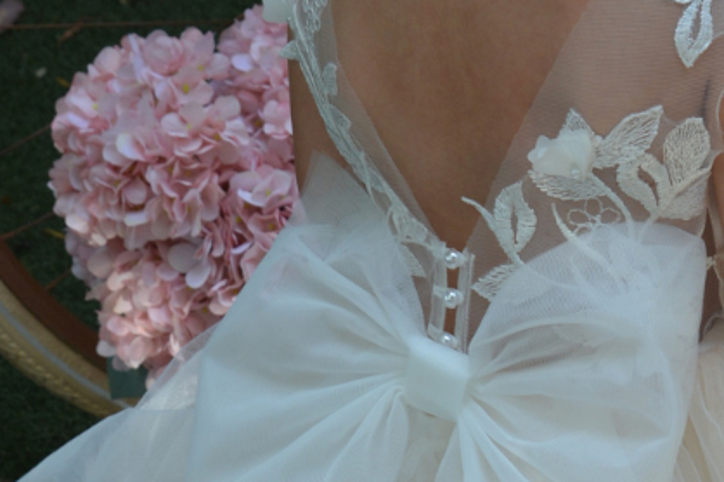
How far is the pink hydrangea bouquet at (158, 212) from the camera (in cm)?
179.6
